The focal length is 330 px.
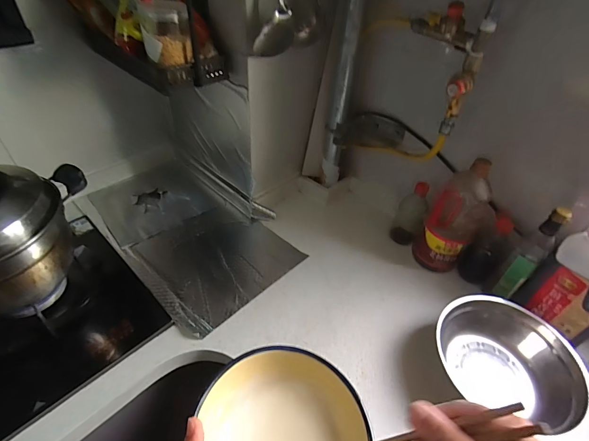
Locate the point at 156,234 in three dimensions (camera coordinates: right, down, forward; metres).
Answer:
(-0.369, 0.039, 0.887)

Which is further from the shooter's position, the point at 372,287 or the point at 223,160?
the point at 223,160

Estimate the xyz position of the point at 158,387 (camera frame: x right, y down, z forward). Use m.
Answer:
(-0.343, 0.423, 0.840)

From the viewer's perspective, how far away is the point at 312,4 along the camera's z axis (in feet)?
2.181

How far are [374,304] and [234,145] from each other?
1.718 feet

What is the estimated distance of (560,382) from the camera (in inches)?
24.46

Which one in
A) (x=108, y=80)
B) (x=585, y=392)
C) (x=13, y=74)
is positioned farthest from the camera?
(x=108, y=80)

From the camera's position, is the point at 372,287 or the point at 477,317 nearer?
the point at 477,317

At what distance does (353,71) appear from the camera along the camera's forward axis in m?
0.812

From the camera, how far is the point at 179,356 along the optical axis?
2.119 ft

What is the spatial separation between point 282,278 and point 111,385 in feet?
1.291

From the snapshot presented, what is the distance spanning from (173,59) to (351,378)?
69.7 centimetres

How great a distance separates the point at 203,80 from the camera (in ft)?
2.223

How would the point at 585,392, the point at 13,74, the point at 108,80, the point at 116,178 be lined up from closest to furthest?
1. the point at 585,392
2. the point at 13,74
3. the point at 108,80
4. the point at 116,178

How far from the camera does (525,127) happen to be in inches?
31.09

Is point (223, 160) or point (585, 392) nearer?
point (585, 392)

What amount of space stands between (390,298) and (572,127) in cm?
52.7

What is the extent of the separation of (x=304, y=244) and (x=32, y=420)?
0.640 m

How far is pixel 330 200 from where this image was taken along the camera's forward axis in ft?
3.322

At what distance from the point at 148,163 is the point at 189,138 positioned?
0.163 metres

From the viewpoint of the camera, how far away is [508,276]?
0.755 meters

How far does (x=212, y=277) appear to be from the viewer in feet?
2.588

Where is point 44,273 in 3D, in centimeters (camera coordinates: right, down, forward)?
(-43.5, 9.2, 57.8)
